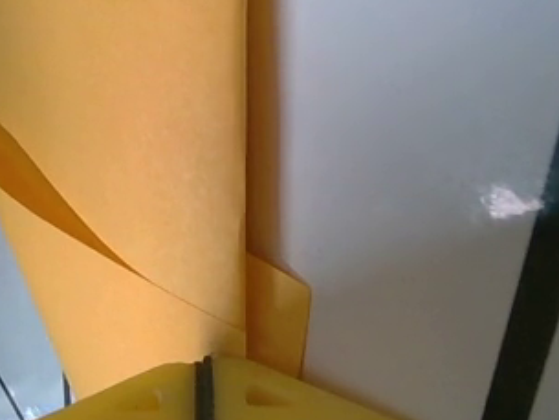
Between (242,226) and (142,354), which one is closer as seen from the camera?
(242,226)

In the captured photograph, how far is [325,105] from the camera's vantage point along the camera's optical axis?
7.5cm

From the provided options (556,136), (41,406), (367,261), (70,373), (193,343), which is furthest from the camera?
(41,406)

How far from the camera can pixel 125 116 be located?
98 millimetres

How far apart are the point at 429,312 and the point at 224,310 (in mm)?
30

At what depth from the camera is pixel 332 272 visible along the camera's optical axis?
0.268 ft

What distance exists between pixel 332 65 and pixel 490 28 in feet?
0.060

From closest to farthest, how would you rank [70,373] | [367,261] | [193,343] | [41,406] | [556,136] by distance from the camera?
[556,136], [367,261], [193,343], [70,373], [41,406]

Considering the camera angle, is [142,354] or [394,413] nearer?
[394,413]

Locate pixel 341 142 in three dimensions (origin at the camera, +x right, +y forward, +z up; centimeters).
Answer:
(0.6, 7.5, 0.7)

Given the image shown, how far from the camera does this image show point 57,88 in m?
0.112

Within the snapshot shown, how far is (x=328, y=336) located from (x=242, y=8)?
3.8 centimetres

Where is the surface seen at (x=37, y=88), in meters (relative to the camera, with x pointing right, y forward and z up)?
(-0.041, 0.118, 0.020)

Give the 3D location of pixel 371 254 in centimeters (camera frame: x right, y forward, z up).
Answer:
(0.9, 7.6, -0.4)

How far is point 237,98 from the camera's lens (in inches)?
3.13

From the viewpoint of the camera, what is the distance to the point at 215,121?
82mm

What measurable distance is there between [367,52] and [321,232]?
0.071 ft

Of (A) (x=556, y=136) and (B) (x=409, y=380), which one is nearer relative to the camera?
(A) (x=556, y=136)

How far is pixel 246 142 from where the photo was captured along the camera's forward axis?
0.083 m

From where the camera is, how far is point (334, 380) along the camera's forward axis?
0.087 meters

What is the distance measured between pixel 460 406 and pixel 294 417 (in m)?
0.017

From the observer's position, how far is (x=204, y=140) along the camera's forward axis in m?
0.085
